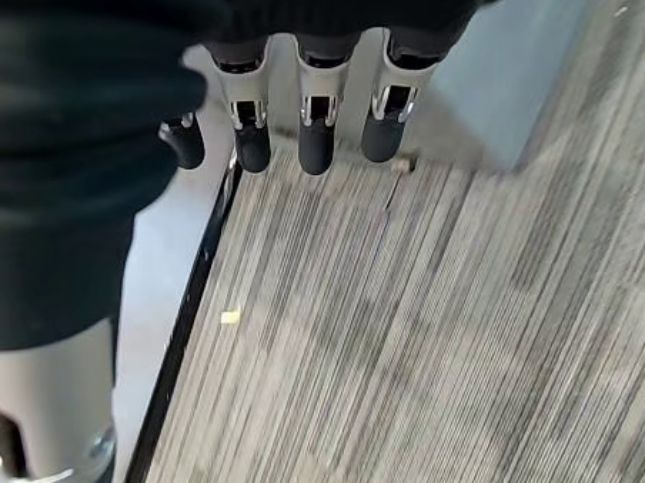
[request] Range to the surface at (x=398, y=213)?
[reply] 766 millimetres.
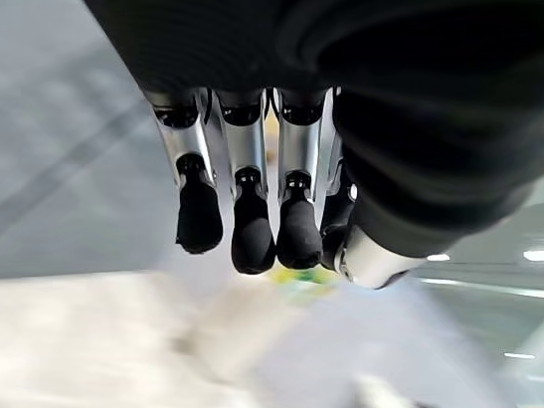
[request] Range to the surface at (x=387, y=161)?
[reply] 65 millimetres.
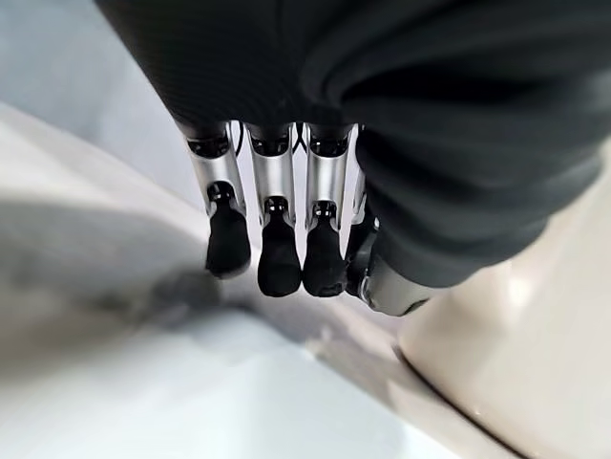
[request] Range to the surface at (x=394, y=192)?
[reply] 68 millimetres.
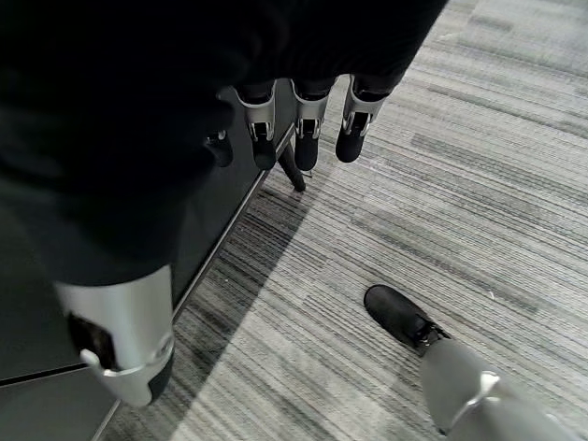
[request] Range to the surface at (x=289, y=214)?
[reply] 659 millimetres.
